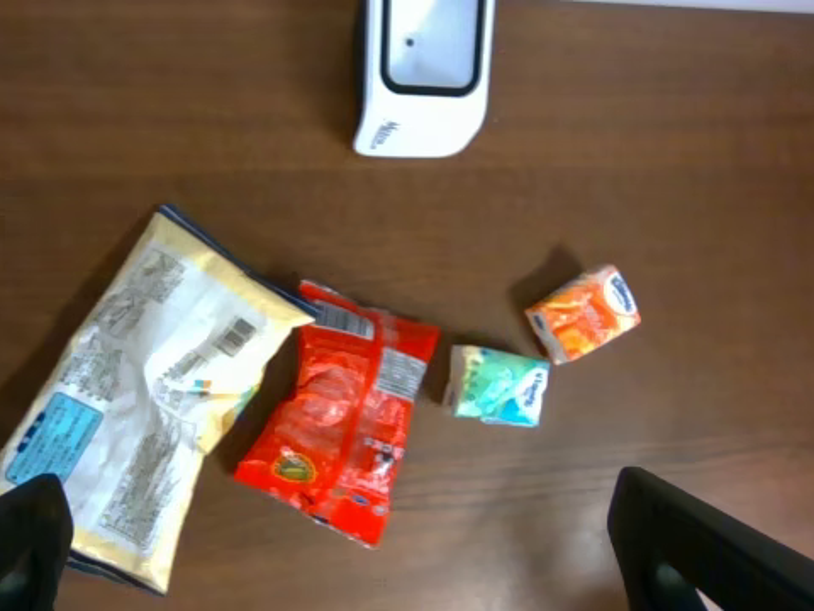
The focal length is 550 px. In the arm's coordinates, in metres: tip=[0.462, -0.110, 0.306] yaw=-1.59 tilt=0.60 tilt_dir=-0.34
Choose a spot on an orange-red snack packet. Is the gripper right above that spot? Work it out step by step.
Orange-red snack packet: pixel (326, 455)
Where the gripper would land: (251, 397)
Error right in the image ≈ 0.051 m
Error up in the image ≈ -0.038 m
Image right, in the arm's axes = (cos(yaw), sin(yaw)) = (cos(-1.59), sin(-1.59)) = (-0.019, -1.000)
Image up, in the arm's axes = (-sin(yaw), cos(yaw)) = (1.000, -0.019)
Move = error right × image right + error up × image up = 0.051 × (-0.019, -1.000) + (-0.038) × (1.000, -0.019) = (-0.039, -0.050) m
Target = tip + move = (0.462, -0.110) + (-0.039, -0.050) = (0.423, -0.160) m
Length of the move = √((-0.039)² + (-0.050)²) = 0.063 m
Lined up (within 0.02 m)? 0.063 ≥ 0.02, so no
